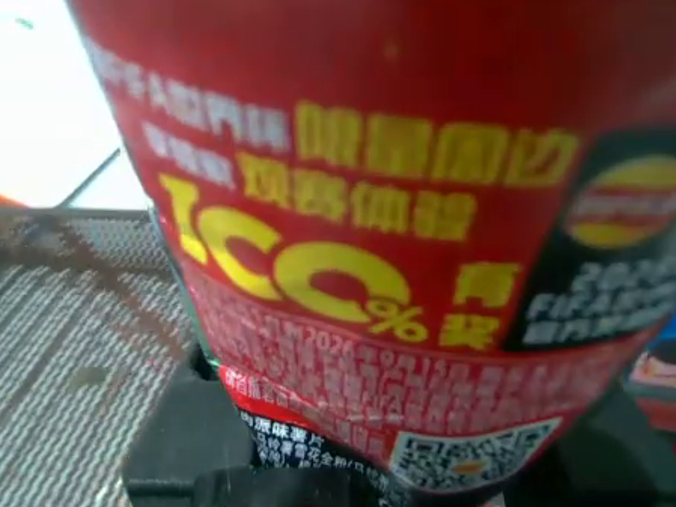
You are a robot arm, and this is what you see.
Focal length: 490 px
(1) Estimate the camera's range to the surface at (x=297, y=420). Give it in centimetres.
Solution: I'd say 6.5 centimetres.
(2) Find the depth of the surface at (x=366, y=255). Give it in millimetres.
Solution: It's about 42 millimetres away.
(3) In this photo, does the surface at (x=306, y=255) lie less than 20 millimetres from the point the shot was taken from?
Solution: No.
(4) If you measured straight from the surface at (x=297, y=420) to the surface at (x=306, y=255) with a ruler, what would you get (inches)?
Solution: It comes to 1.2 inches.
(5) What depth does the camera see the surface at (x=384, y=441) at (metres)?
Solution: I'd say 0.061 metres.
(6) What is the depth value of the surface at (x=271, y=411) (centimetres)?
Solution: Approximately 6.5 centimetres.
